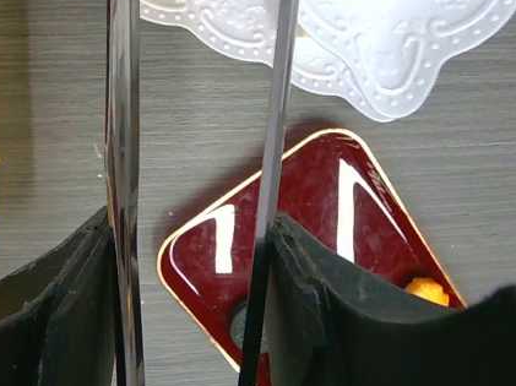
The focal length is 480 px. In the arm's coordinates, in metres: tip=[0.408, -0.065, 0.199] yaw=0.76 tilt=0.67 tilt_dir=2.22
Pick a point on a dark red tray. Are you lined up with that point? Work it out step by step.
Dark red tray: at (336, 193)
Spot straight below the gripper: (173, 129)
Gap right in the picture ≈ 0.115 m
Gap up in the picture ≈ -0.047 m
Picture right, in the arm's axes = (cos(yaw), sin(yaw)) = (cos(0.76), sin(0.76)) = (0.725, 0.689)
Picture up, in the arm's axes = (-sin(yaw), cos(yaw)) = (-0.689, 0.725)
Move = gap right × picture right + gap up × picture up = 0.115 × (0.725, 0.689) + (-0.047) × (-0.689, 0.725) = (0.116, 0.045) m
Goal = tip + move = (0.408, -0.065) + (0.116, 0.045) = (0.524, -0.020) m
Length of the move = √(0.116² + 0.045²) = 0.124 m
Lined up (within 0.02 m)? 0.124 ≥ 0.02, so no
